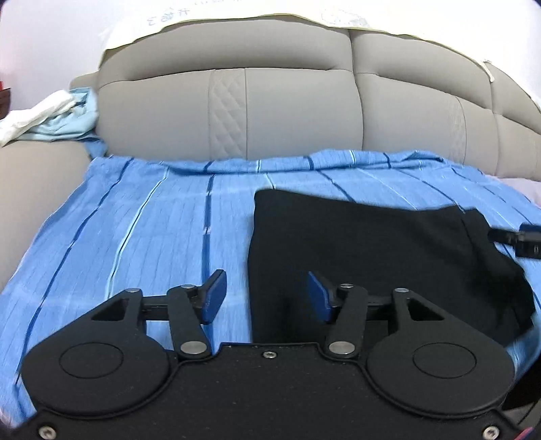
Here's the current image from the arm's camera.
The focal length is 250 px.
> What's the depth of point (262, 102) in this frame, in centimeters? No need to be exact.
~53 cm.
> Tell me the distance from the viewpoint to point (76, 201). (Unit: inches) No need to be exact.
~15 in.
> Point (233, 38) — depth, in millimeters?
~499 mm.
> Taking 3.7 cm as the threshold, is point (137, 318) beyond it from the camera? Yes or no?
Yes.
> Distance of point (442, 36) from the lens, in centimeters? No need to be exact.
~53 cm.
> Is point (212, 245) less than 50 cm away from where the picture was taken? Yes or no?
Yes.
